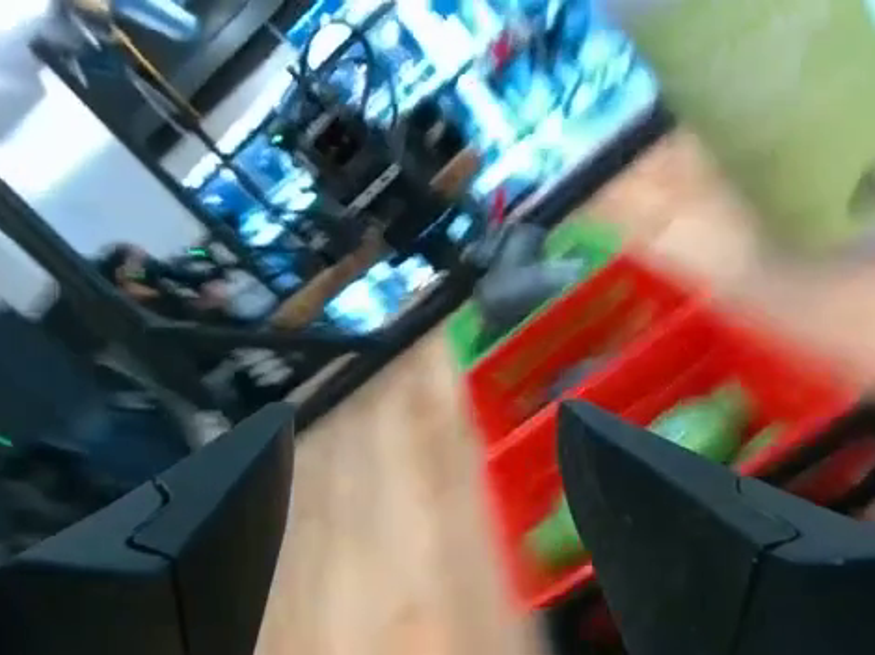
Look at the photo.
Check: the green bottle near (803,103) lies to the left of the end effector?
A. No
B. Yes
A.
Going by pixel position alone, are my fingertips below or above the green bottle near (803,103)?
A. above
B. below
B.
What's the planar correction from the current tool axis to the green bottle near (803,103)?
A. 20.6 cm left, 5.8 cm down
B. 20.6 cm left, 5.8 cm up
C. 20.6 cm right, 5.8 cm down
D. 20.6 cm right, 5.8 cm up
D.
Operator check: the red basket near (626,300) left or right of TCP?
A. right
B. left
A.
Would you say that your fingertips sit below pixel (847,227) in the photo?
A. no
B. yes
B.
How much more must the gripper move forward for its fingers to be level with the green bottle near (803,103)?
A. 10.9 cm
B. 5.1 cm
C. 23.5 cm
C.
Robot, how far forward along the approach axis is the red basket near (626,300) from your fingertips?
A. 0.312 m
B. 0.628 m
A.
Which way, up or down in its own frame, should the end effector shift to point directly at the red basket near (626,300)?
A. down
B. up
A.
